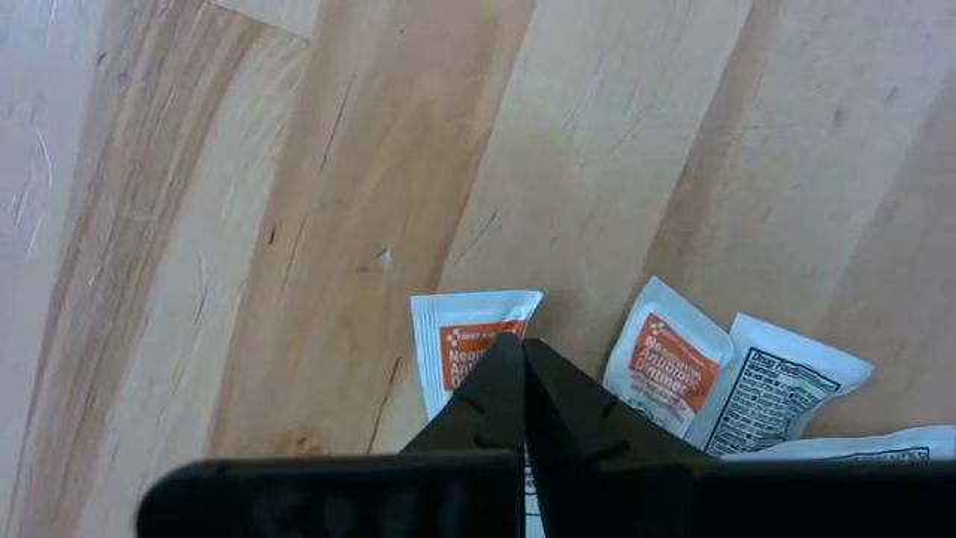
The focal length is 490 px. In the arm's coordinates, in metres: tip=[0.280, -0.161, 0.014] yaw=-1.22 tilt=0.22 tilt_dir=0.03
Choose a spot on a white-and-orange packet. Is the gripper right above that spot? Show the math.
White-and-orange packet: pixel (456, 329)
Where the gripper would land: (521, 347)
Gap right in the image ≈ -0.015 m
Gap up in the image ≈ 0.005 m
Image right, in the arm's axes = (cos(yaw), sin(yaw)) = (cos(-1.22), sin(-1.22)) = (0.344, -0.939)
Image up, in the arm's axes = (-sin(yaw), cos(yaw)) = (0.939, 0.344)
Move = gap right × image right + gap up × image up = -0.015 × (0.344, -0.939) + 0.005 × (0.939, 0.344) = (0.000, 0.016) m
New position = tip + move = (0.280, -0.161) + (0.000, 0.016) = (0.280, -0.145) m
Distance to move = √(0.000² + 0.016²) = 0.016 m
Lined up (within 0.02 m)? 0.016 < 0.02, so yes
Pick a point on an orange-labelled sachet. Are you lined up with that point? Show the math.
Orange-labelled sachet: pixel (666, 359)
Where the gripper would land: (521, 347)
Gap right in the image ≈ 0.033 m
Gap up in the image ≈ -0.002 m
Image right, in the arm's axes = (cos(yaw), sin(yaw)) = (cos(-1.22), sin(-1.22)) = (0.344, -0.939)
Image up, in the arm's axes = (-sin(yaw), cos(yaw)) = (0.939, 0.344)
Move = gap right × image right + gap up × image up = 0.033 × (0.344, -0.939) + (-0.002) × (0.939, 0.344) = (0.009, -0.032) m
New position = tip + move = (0.280, -0.161) + (0.009, -0.032) = (0.289, -0.193) m
Distance to move = √(0.009² + (-0.032)²) = 0.033 m
Lined up (within 0.02 m)? 0.033 ≥ 0.02, so no
